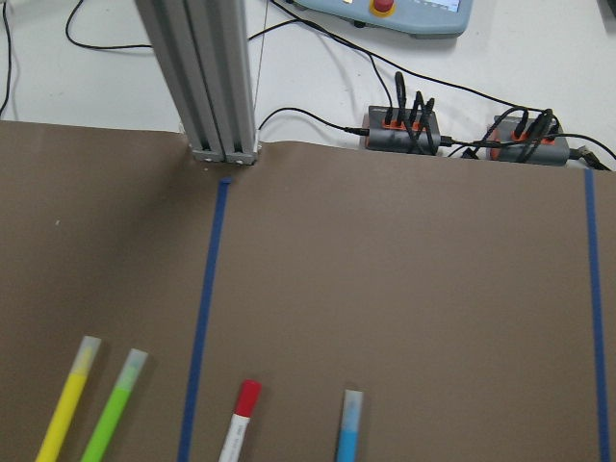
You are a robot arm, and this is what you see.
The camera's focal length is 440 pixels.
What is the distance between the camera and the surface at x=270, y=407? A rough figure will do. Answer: about 42 cm
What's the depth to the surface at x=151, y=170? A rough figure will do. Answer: about 47 cm
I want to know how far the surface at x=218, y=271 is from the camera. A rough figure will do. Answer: about 45 cm
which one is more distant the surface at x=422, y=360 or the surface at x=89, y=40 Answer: the surface at x=89, y=40
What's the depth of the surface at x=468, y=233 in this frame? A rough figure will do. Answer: about 47 cm
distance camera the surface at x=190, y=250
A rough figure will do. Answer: about 45 cm
